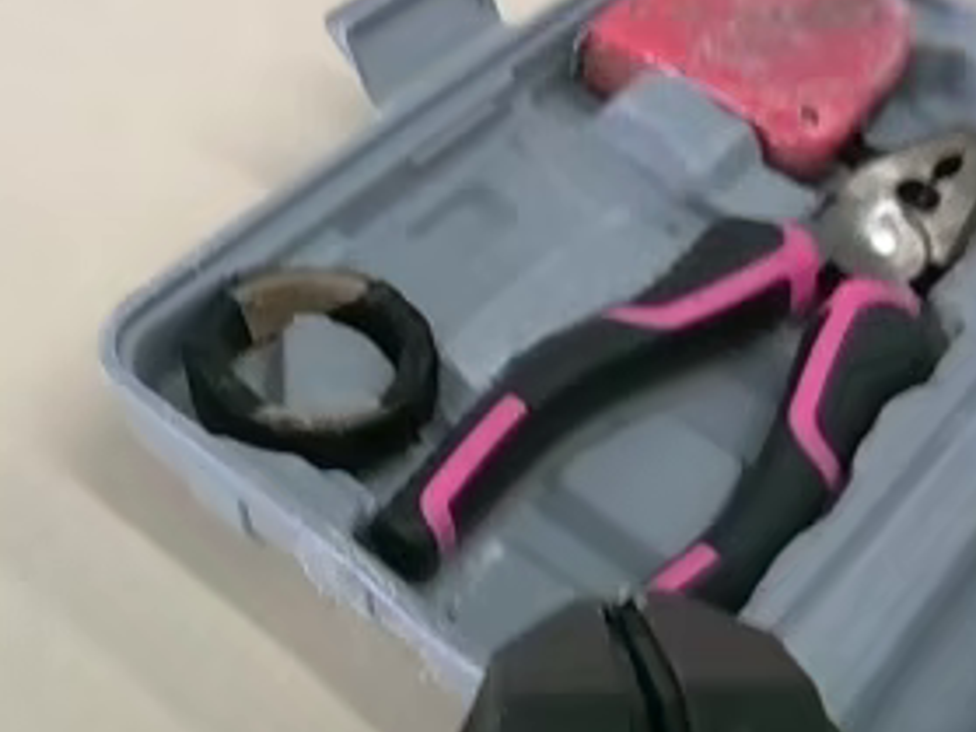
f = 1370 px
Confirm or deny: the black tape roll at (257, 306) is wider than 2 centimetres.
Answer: Yes
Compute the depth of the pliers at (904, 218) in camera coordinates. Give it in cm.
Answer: 26.1 centimetres
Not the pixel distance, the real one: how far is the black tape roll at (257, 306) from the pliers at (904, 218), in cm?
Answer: 12.4 centimetres
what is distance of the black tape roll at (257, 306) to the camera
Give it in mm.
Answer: 238 millimetres
